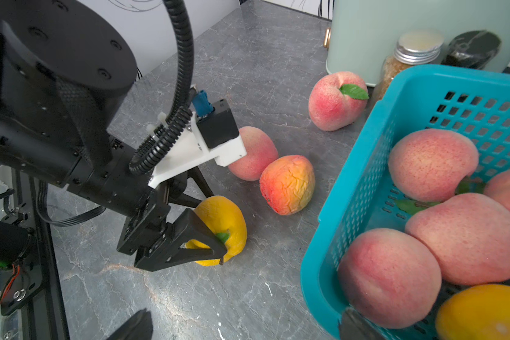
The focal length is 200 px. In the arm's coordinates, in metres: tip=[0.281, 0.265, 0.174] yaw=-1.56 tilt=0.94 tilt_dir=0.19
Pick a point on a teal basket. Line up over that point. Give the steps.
Teal basket: at (484, 117)
Where the gripper would land: (279, 293)
Gap right in the picture ≈ 0.222 m
Gap up in the picture ≈ 0.152 m
Picture right, in the arm's axes = (cos(yaw), sin(yaw)) = (cos(-1.56), sin(-1.56)) = (0.011, -1.000)
Picture up, in the arm's axes = (-sin(yaw), cos(yaw)) = (1.000, 0.011)
Move = gap right · picture right + gap up · picture up = 0.222 · (0.011, -1.000) + 0.152 · (1.000, 0.011) = (0.154, -0.220) m
Goal = tip + move = (0.281, 0.265) + (0.154, -0.220) = (0.435, 0.045) m
Distance to move = √(0.154² + (-0.220)²) = 0.269 m
Already lined up (within 0.02 m)? 0.269 ≥ 0.02, so no
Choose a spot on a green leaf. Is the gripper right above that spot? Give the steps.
Green leaf: at (354, 90)
Where the gripper would land: (279, 293)
Gap right in the picture ≈ 0.117 m
Gap up in the picture ≈ 0.227 m
Picture right, in the arm's axes = (cos(yaw), sin(yaw)) = (cos(-1.56), sin(-1.56)) = (0.011, -1.000)
Picture up, in the arm's axes = (-sin(yaw), cos(yaw)) = (1.000, 0.011)
Move = gap right · picture right + gap up · picture up = 0.117 · (0.011, -1.000) + 0.227 · (1.000, 0.011) = (0.228, -0.115) m
Goal = tip + move = (0.281, 0.265) + (0.228, -0.115) = (0.509, 0.150) m
Distance to move = √(0.228² + (-0.115)²) = 0.255 m
Lined up (within 0.02 m)? 0.255 ≥ 0.02, so no
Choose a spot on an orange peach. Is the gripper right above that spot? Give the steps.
Orange peach: at (286, 180)
Where the gripper would land: (279, 293)
Gap right in the picture ≈ 0.020 m
Gap up in the picture ≈ 0.111 m
Picture right, in the arm's axes = (cos(yaw), sin(yaw)) = (cos(-1.56), sin(-1.56)) = (0.011, -1.000)
Picture up, in the arm's axes = (-sin(yaw), cos(yaw)) = (1.000, 0.011)
Move = gap right · picture right + gap up · picture up = 0.020 · (0.011, -1.000) + 0.111 · (1.000, 0.011) = (0.111, -0.019) m
Goal = tip + move = (0.281, 0.265) + (0.111, -0.019) = (0.392, 0.246) m
Distance to move = √(0.111² + (-0.019)²) = 0.113 m
Lined up (within 0.02 m)? 0.113 ≥ 0.02, so no
